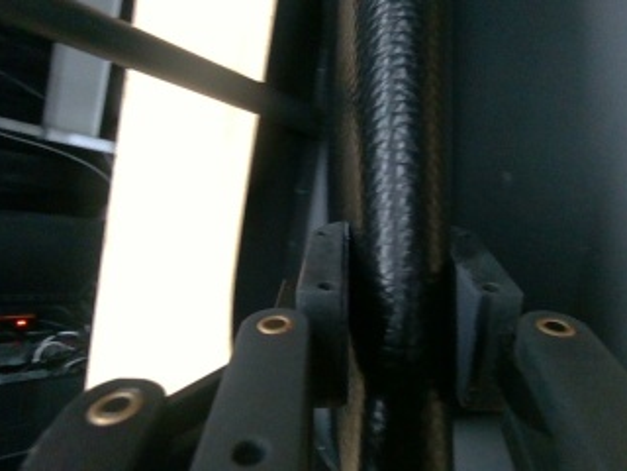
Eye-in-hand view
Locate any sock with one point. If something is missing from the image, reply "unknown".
unknown
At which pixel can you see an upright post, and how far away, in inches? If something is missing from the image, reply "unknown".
(394,195), 4 inches
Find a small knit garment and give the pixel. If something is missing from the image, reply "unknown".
unknown
